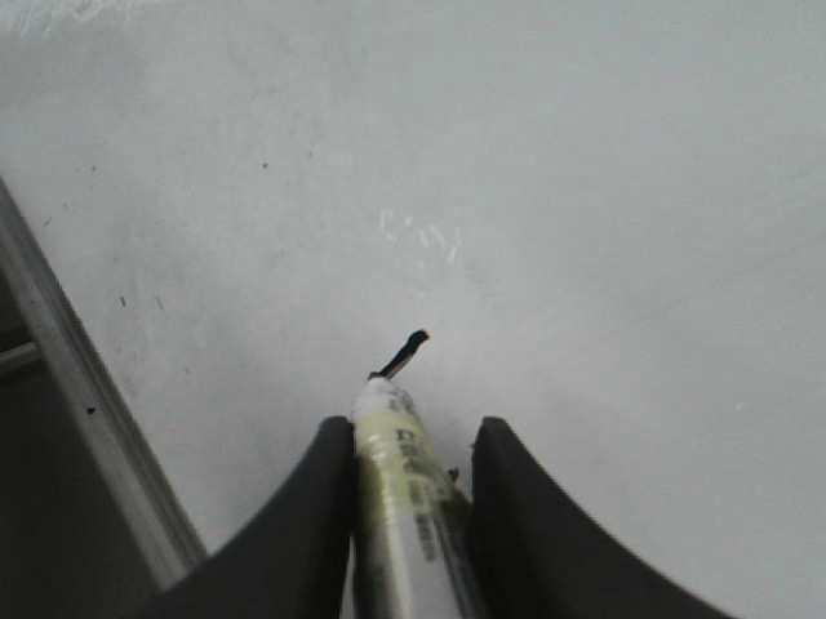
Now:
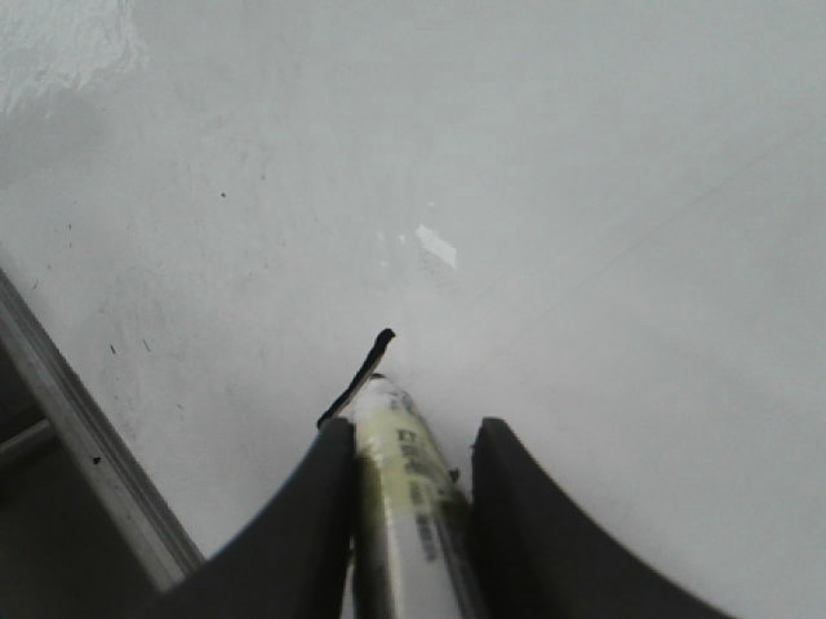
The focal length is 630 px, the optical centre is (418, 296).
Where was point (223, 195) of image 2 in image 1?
[265, 166]
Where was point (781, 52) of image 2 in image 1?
out of view
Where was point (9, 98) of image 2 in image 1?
[44, 24]
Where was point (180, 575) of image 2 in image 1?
[166, 543]
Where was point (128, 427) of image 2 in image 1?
[129, 383]
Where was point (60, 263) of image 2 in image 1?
[77, 204]
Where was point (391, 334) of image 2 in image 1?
[425, 336]
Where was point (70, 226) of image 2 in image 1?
[94, 167]
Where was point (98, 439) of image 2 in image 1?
[96, 389]
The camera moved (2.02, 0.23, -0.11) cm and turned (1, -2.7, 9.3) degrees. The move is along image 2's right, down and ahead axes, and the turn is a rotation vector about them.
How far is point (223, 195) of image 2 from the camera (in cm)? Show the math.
In image 1: (265, 166)
Lens distortion: small
With the camera's turn undone = (265, 166) rotated by (-1, 2.7, -9.3) degrees = (279, 202)
Parallax in x = 279 - 223 = 56 px
Pixels from centre = 279 - 418 = -139 px
Depth = (focal length * move right - pixels from centre * move ahead) / parallax = (630 * 2.02 - (-139) * (-0.11)) / 56 = (1272.6 - 15.29) / 56 = 1257.31 / 56 = 22.5 cm
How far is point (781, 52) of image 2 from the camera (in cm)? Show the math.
In image 1: out of view, so can't triangulate
Depth by eye ~ 13.3 cm
